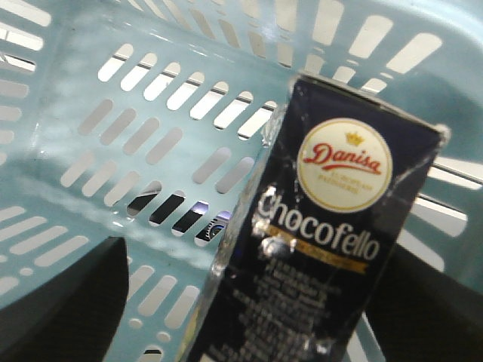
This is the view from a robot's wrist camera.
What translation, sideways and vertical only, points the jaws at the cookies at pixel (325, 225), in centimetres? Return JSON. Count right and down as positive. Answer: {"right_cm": 2.0, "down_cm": -2.5}
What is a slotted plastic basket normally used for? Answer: It is used for holding or carrying items.
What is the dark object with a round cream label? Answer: A Danisa Chocofello box
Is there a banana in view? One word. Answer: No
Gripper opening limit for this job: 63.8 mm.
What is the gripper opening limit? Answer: 63.8 mm
